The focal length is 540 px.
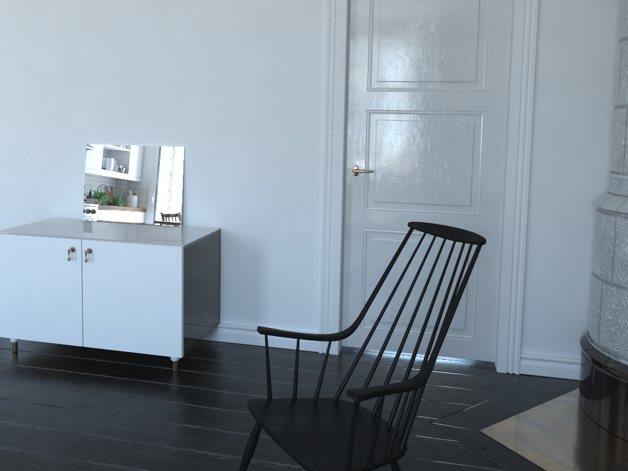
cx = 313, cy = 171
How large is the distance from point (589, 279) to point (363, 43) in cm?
184

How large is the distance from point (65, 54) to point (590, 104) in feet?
10.6

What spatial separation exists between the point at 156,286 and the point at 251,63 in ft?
4.65

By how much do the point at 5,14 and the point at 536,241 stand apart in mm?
3677

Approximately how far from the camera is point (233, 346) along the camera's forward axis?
3.38 m

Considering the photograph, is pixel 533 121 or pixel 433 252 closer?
pixel 533 121

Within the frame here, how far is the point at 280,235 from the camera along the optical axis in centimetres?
334

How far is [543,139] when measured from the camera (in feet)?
9.80

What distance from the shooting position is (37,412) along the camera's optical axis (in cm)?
257

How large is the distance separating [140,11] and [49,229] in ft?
9.59

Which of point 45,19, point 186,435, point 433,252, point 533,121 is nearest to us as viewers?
point 186,435

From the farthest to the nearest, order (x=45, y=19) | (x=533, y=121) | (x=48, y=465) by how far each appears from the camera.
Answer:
(x=45, y=19) → (x=533, y=121) → (x=48, y=465)

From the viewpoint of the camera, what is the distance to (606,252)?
8.35 ft

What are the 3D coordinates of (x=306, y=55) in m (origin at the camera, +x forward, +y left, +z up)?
(3.23, 0.04, 0.69)

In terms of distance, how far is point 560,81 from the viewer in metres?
2.95

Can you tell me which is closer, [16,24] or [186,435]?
[186,435]

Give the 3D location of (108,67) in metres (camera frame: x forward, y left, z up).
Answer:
(3.51, 1.34, 0.67)

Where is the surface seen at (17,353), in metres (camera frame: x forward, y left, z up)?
(3.22, 1.77, -1.09)

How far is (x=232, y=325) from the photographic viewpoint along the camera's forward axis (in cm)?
343

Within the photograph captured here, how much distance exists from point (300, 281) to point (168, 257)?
85 cm

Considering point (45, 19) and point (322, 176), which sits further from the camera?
point (45, 19)

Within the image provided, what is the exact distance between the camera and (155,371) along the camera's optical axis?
3.02m

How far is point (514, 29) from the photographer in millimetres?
2952
